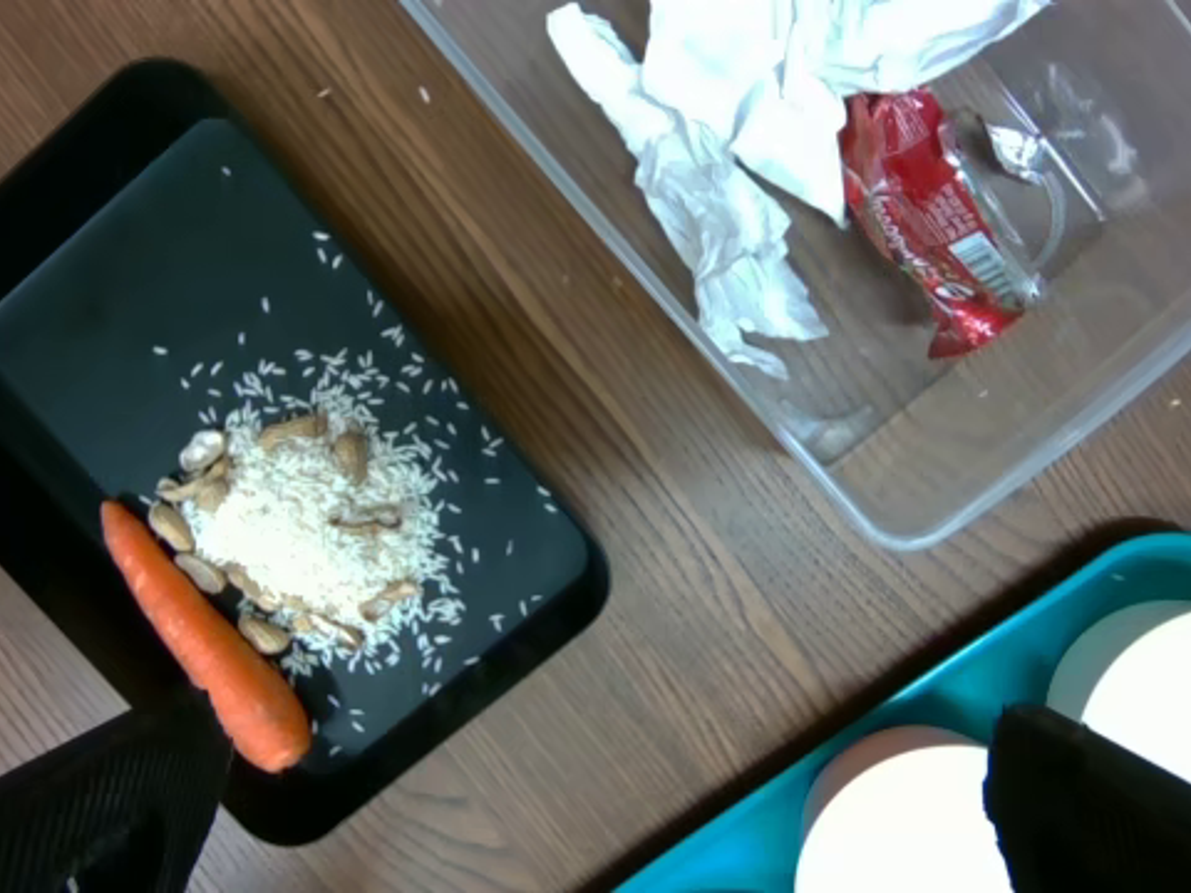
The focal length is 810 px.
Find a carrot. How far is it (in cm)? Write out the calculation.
Position in the image: (261, 715)
Edges: (118, 505), (294, 763)
Span in the image = sqrt((294 - 118)**2 + (763 - 505)**2) = 312 px
Physical span ~ 13.0 cm
Depth = focal length * physical span / span in the image = 810 * 13.0 / 312 = 33.8 cm
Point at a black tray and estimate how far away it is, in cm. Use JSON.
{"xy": [117, 256], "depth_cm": 33.1}
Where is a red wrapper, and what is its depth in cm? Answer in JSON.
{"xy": [911, 199], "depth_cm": 30.9}
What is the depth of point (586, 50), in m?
0.314
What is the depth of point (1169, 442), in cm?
34.2
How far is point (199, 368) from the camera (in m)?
0.335
